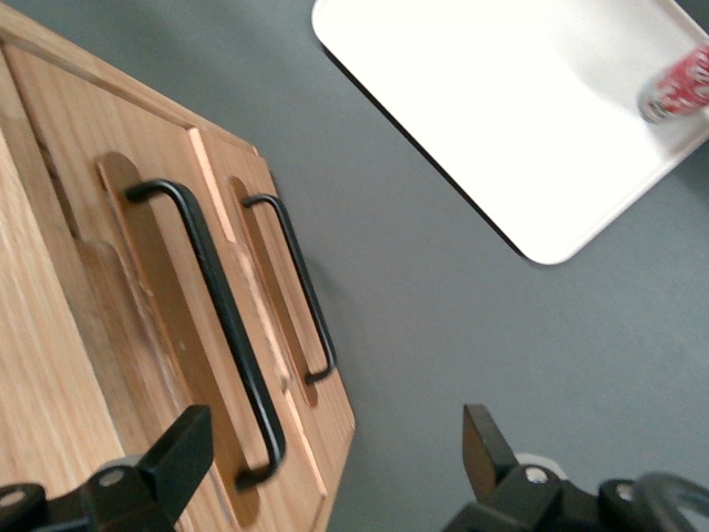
- end effector lateral offset to the handle near [181, 194]: 85 millimeters left.
- fingertip plane to the handle near [181, 194]: 81 millimeters.
- wrist cam up-down from the gripper axis to the handle near [181, 194]: 82 millimeters up.
